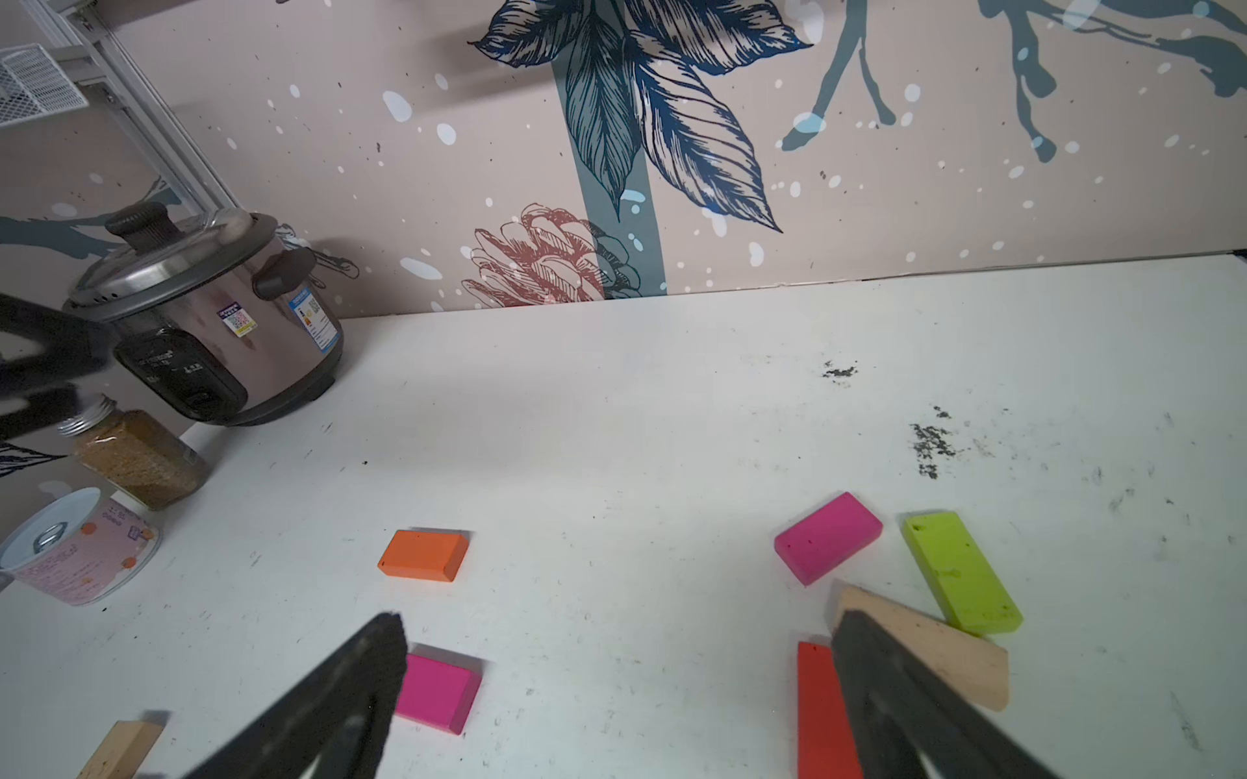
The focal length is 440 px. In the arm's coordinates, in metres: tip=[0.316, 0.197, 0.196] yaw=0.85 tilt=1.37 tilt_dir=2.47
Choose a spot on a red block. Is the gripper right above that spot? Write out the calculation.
Red block: at (821, 715)
Where the gripper would land: below the image
Offset right in the image ~ 0.061 m
Offset up in the image ~ 0.031 m
Image right, in the arm's axes = (cos(yaw), sin(yaw)) = (cos(0.85), sin(0.85)) = (0.660, 0.751)
Image up, in the arm's axes = (-sin(yaw), cos(yaw)) = (-0.751, 0.660)
Move = offset right * image right + offset up * image up = 0.061 * (0.660, 0.751) + 0.031 * (-0.751, 0.660) = (0.017, 0.066) m
Target = tip + move = (0.316, 0.197) + (0.017, 0.066) = (0.333, 0.263) m
Distance to move = sqrt(0.017**2 + 0.066**2) = 0.068 m
Lined up (within 0.02 m)? 0.068 >= 0.02, so no
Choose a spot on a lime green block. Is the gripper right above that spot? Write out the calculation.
Lime green block: at (961, 571)
Where the gripper would land: below the image
Offset right in the image ~ 0.154 m
Offset up in the image ~ 0.088 m
Image right, in the arm's axes = (cos(yaw), sin(yaw)) = (cos(0.85), sin(0.85)) = (0.660, 0.751)
Image up, in the arm's axes = (-sin(yaw), cos(yaw)) = (-0.751, 0.660)
Move = offset right * image right + offset up * image up = 0.154 * (0.660, 0.751) + 0.088 * (-0.751, 0.660) = (0.036, 0.174) m
Target = tip + move = (0.316, 0.197) + (0.036, 0.174) = (0.352, 0.371) m
Distance to move = sqrt(0.036**2 + 0.174**2) = 0.178 m
Lined up (within 0.02 m)? 0.178 >= 0.02, so no
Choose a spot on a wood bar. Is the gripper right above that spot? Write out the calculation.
Wood bar: at (930, 646)
Where the gripper would land: below the image
Offset right in the image ~ 0.121 m
Offset up in the image ~ 0.055 m
Image right, in the arm's axes = (cos(yaw), sin(yaw)) = (cos(0.85), sin(0.85)) = (0.660, 0.751)
Image up, in the arm's axes = (-sin(yaw), cos(yaw)) = (-0.751, 0.660)
Move = offset right * image right + offset up * image up = 0.121 * (0.660, 0.751) + 0.055 * (-0.751, 0.660) = (0.039, 0.127) m
Target = tip + move = (0.316, 0.197) + (0.039, 0.127) = (0.355, 0.324) m
Distance to move = sqrt(0.039**2 + 0.127**2) = 0.133 m
Lined up (within 0.02 m)? 0.133 >= 0.02, so no
